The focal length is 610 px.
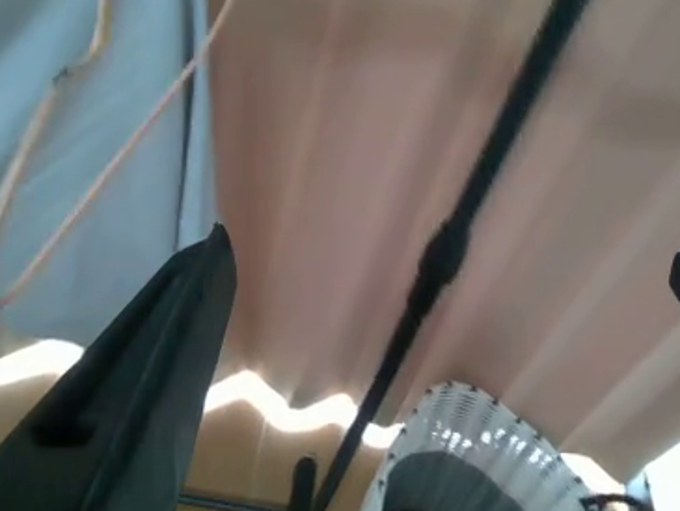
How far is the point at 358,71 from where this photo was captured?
0.703 metres

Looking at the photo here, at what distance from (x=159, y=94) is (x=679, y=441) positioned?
111.4cm

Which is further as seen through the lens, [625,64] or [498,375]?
[498,375]

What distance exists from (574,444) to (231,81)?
967 millimetres

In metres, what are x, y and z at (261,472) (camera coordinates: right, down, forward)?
(-0.136, 0.389, 1.087)

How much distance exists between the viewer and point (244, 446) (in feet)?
3.649

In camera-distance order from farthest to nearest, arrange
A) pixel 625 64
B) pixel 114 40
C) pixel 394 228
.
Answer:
1. pixel 394 228
2. pixel 625 64
3. pixel 114 40

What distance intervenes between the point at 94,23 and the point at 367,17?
29.5cm

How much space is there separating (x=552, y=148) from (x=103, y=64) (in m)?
0.502

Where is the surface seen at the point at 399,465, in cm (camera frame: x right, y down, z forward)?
(9.0, 31.1, 87.7)

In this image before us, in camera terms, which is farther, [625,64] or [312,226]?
[312,226]

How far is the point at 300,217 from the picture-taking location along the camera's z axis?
2.826 feet

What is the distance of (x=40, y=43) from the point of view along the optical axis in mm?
446

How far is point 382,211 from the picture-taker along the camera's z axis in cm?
83.6

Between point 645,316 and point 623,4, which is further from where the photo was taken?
point 645,316

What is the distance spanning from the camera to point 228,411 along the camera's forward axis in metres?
1.146

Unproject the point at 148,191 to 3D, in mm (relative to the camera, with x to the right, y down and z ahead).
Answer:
(-179, -60, 605)

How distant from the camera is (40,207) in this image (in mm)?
535

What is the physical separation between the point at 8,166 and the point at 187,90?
6.06 inches

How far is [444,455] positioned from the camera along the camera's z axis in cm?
87.0

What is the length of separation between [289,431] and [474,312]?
43.5cm

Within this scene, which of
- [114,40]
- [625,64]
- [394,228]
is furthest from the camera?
[394,228]

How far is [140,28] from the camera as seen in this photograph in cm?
49.1
